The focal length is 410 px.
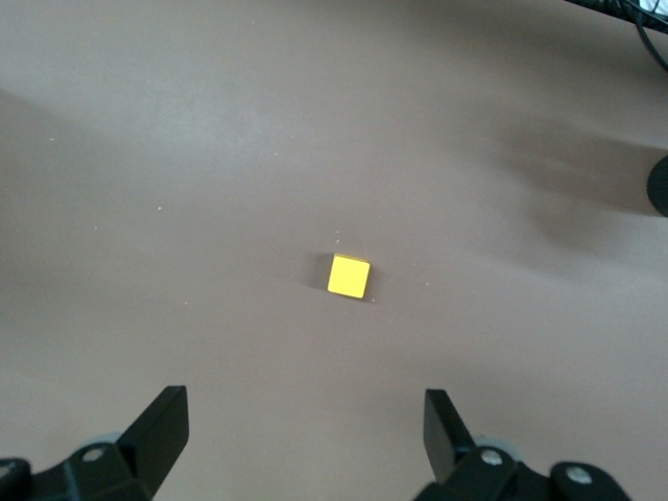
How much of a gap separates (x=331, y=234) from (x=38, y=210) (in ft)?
1.46

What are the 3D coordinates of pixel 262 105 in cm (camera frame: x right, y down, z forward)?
(-10.8, -21.2, 58.5)

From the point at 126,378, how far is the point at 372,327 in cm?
38.7

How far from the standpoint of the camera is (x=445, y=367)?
60.9 centimetres

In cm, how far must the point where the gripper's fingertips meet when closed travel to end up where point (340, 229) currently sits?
44.3

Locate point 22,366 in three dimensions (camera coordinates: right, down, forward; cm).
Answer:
(-48.9, 17.9, 62.3)

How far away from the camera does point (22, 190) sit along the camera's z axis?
601 millimetres

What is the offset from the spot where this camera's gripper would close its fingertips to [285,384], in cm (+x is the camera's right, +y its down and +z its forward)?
(-6.7, 14.3, 45.2)

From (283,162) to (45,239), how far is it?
381 millimetres

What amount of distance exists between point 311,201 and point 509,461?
1.687 ft

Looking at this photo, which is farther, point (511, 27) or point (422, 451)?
point (422, 451)

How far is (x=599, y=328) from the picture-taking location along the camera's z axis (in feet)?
1.97

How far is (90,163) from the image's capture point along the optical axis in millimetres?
596

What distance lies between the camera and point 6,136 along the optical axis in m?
0.59

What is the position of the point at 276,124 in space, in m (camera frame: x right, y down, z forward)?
(-0.088, -0.185, 0.587)

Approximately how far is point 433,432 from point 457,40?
58.6 centimetres

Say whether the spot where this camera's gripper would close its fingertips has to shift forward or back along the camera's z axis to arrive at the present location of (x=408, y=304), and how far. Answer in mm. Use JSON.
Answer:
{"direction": "forward", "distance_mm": 439}

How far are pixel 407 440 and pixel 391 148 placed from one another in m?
0.44

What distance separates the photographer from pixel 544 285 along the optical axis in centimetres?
59.6

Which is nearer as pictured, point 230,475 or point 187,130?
point 187,130

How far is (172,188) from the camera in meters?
0.60

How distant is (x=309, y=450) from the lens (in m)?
0.62

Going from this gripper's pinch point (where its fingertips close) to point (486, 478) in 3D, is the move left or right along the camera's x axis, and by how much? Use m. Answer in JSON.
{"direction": "right", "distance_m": 0.047}

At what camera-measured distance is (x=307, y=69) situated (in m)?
0.58
